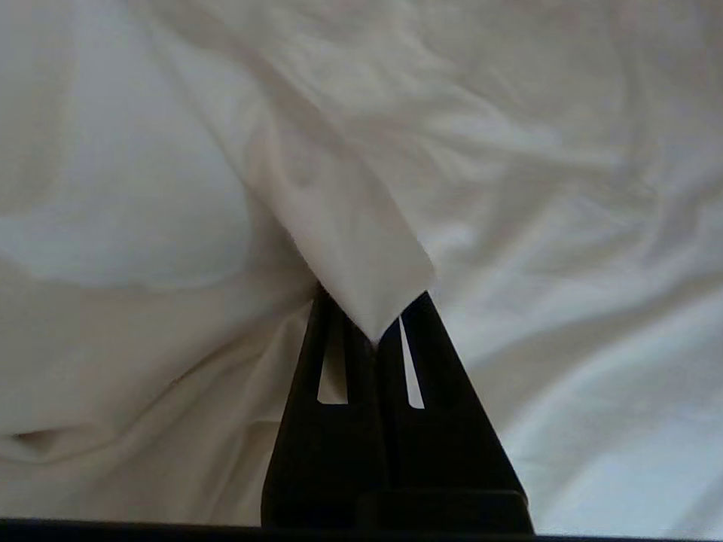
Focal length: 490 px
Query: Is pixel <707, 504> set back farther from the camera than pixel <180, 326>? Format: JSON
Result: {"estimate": true}
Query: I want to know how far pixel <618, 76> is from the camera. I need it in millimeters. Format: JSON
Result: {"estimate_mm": 698}
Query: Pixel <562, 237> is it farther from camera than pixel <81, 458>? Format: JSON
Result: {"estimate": true}
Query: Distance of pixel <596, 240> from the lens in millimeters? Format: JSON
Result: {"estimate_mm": 505}
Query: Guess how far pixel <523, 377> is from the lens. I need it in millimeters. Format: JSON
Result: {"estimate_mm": 392}
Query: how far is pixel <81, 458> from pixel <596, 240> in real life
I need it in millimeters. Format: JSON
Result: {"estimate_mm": 477}
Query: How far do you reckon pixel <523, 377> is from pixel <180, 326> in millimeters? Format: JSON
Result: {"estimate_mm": 267}
